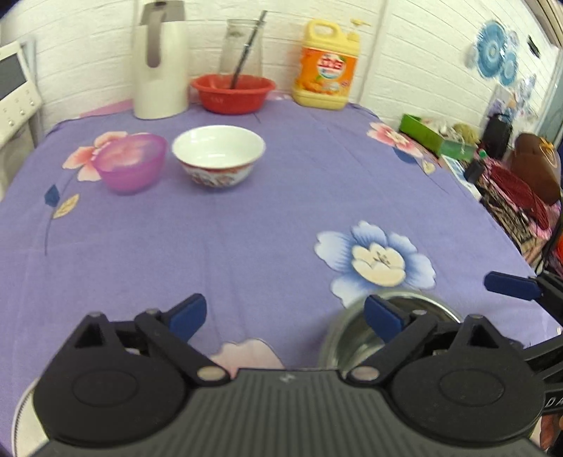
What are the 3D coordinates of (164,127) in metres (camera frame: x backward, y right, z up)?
(-0.425, -0.238, 0.201)

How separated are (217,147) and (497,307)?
436 mm

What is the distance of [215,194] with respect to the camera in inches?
12.11

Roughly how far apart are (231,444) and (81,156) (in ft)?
1.58

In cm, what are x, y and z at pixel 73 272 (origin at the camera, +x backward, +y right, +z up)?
(-19.3, -21.8, -3.9)

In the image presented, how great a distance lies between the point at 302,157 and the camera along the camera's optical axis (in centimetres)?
40.8

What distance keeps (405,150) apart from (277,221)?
0.39 m

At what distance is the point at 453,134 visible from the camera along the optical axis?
0.78m

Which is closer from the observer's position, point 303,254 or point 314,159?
point 303,254

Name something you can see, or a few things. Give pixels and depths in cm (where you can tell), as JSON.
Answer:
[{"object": "green box", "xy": [422, 135], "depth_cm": 80.3}, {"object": "white patterned bowl", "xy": [217, 155], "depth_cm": 34.2}, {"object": "pink plastic bowl", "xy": [130, 162]}, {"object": "red basket", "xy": [232, 93], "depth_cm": 43.9}, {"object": "yellow detergent bottle", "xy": [327, 67], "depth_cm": 54.1}, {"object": "white jug", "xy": [159, 70], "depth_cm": 38.2}]

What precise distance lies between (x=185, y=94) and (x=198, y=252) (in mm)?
407

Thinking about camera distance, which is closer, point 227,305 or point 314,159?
point 227,305

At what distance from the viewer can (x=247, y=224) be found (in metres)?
0.28

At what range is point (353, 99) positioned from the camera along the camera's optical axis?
0.75 m

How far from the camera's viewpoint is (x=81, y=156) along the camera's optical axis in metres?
0.32

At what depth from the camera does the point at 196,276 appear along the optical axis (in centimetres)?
22.5

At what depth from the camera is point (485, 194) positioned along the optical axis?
25.72 inches

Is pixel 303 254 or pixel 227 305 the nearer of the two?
pixel 227 305
